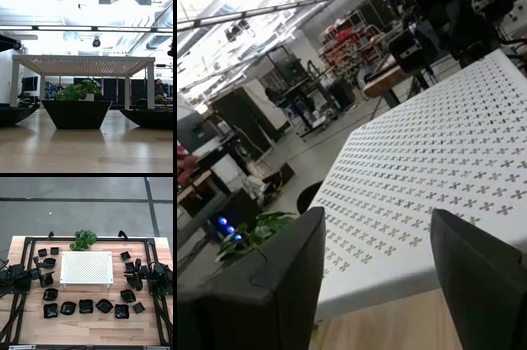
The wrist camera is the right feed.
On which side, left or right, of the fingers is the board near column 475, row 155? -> Easy: right.
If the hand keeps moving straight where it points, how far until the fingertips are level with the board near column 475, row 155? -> I'd say 137 mm.
